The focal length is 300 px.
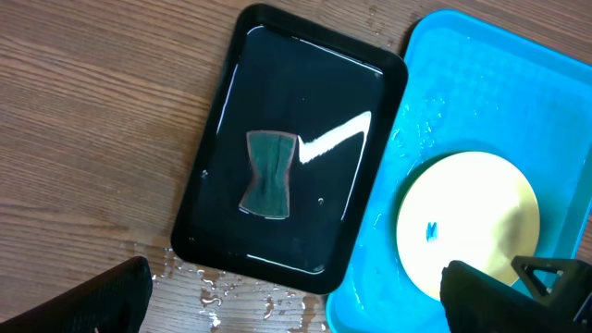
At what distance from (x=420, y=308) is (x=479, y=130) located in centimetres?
23.6

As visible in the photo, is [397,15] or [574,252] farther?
[574,252]

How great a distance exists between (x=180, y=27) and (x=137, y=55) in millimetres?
55

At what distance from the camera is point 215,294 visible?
34.6 centimetres

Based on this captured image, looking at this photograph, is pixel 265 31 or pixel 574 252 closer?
pixel 265 31

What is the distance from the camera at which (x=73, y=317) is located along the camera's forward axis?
0.206 feet

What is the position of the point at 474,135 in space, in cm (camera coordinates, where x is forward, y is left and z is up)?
(37.2, -22.0, 4.0)

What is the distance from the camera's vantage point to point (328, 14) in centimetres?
34.2

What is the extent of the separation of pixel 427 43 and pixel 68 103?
15.98 inches

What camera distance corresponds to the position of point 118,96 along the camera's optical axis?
319 millimetres

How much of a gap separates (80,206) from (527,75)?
551 millimetres

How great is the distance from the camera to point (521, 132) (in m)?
0.38

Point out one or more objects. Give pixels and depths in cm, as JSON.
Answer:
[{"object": "sponge", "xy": [269, 174], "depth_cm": 32.0}, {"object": "tray", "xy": [481, 55], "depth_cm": 36.6}]

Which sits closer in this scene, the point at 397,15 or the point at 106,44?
the point at 106,44

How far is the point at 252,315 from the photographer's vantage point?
35.3 centimetres

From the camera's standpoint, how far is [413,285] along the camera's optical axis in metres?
0.38

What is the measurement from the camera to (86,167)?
0.32 m

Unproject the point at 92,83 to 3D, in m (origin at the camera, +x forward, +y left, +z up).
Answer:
(0.315, 0.217, 0.089)
